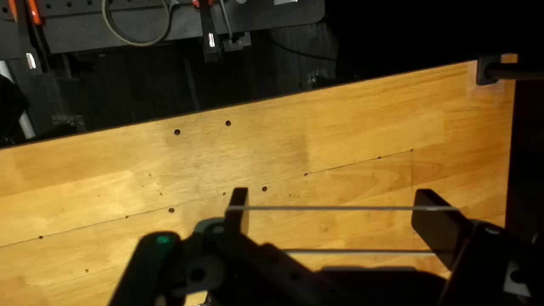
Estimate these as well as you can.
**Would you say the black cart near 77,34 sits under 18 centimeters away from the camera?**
no

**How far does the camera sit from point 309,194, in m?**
0.563 meters

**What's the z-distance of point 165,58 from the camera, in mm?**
1242 millimeters

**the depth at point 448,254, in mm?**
130 millimeters

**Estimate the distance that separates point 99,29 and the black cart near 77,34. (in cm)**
3.0 centimeters

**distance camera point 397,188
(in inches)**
23.7 inches

